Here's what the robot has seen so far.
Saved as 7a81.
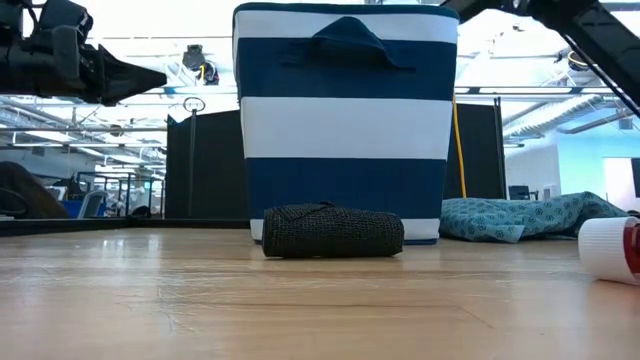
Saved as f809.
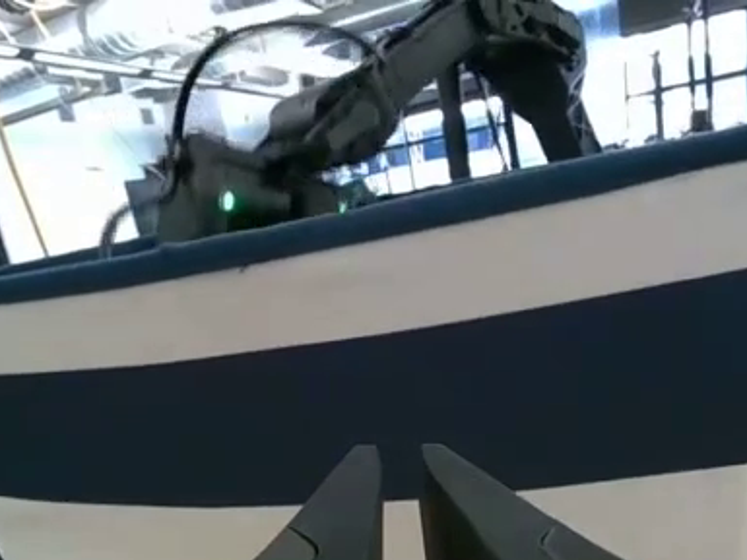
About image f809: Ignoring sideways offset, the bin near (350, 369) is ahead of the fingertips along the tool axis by 9.2 cm.
